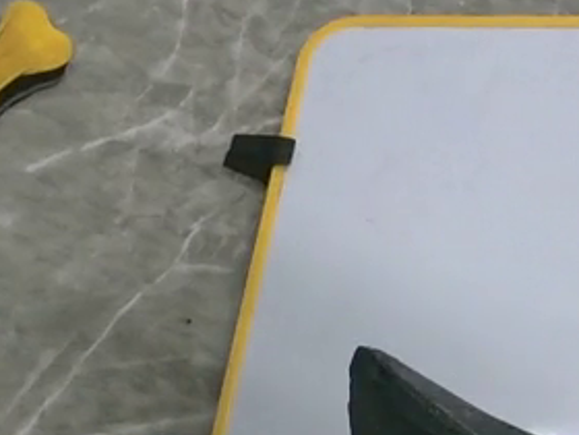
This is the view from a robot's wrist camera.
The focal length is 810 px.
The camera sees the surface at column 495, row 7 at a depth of 20.4 inches.
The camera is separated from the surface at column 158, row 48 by 16.3 inches.
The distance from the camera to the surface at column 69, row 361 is 13.9 inches.
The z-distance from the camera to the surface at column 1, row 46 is 14.2 inches.
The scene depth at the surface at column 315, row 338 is 14.1 inches.
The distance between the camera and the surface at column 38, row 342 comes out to 13.7 inches.
